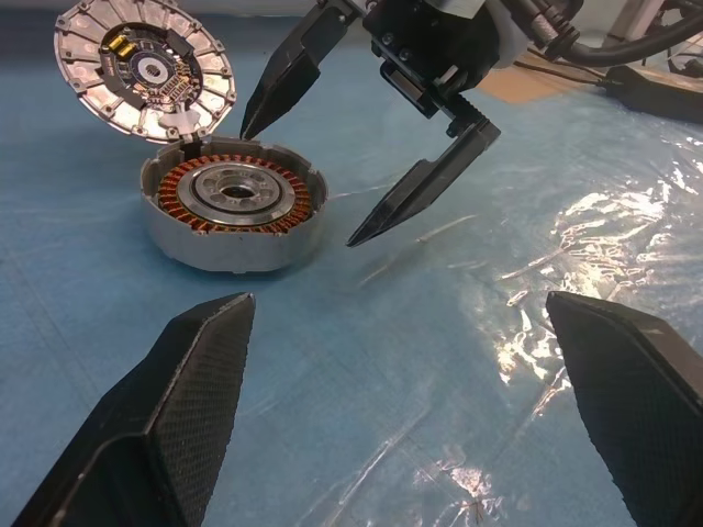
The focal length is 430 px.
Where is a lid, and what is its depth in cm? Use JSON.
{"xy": [145, 66], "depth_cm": 24.4}
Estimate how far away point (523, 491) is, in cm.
16.1
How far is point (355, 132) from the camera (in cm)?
37.9
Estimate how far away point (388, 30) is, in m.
0.186
